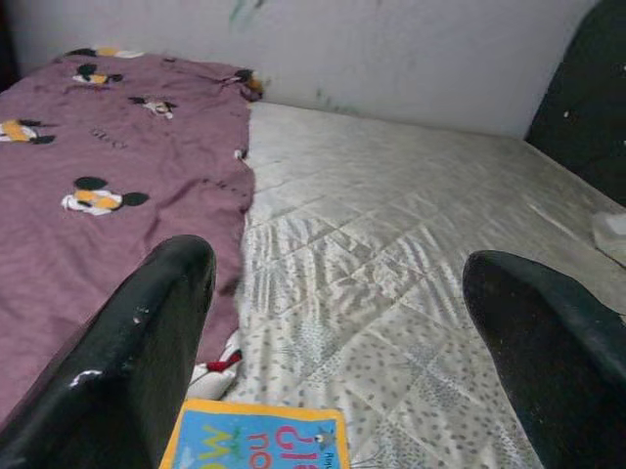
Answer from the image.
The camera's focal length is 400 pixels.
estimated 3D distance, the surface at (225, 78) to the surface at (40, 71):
51.4 cm
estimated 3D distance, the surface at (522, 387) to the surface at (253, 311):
50.7 cm
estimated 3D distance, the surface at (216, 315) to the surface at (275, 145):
68.6 cm
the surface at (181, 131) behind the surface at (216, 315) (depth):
48.8 cm
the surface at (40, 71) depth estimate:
110.6 cm
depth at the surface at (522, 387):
7.8 cm
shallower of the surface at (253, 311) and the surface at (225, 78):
the surface at (253, 311)
